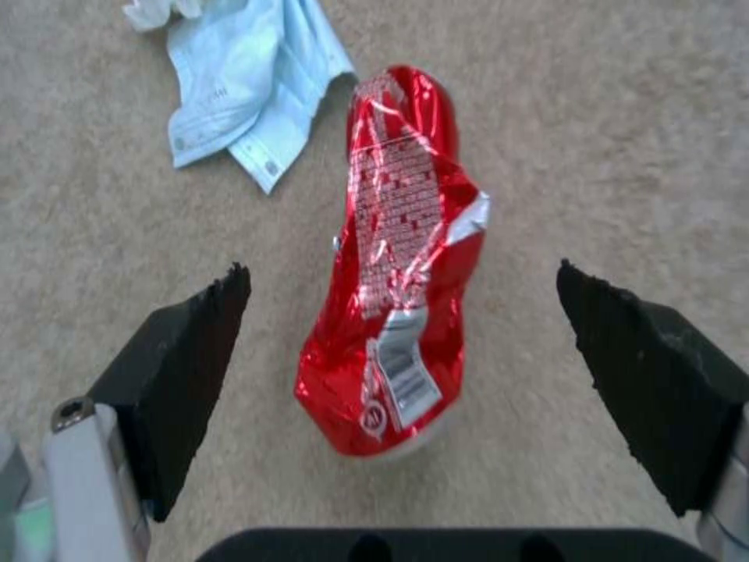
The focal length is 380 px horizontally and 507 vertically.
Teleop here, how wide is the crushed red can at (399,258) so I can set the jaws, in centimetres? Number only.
5.0
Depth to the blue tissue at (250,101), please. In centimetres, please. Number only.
21.1
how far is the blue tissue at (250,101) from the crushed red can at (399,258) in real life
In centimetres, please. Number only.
13.0
